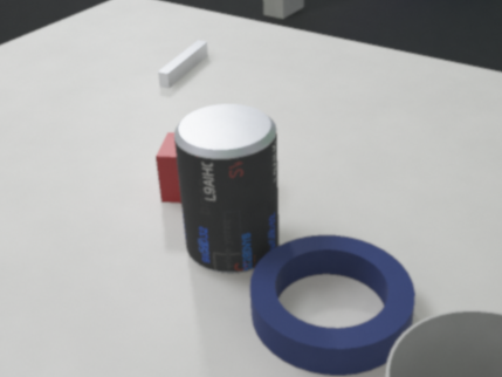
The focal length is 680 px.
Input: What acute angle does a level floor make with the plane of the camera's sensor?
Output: 55°
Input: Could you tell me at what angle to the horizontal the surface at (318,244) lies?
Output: 2°
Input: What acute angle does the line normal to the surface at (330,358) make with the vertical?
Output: 90°
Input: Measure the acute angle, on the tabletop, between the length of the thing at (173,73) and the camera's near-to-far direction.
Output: 25°
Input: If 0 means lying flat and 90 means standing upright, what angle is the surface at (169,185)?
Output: 90°
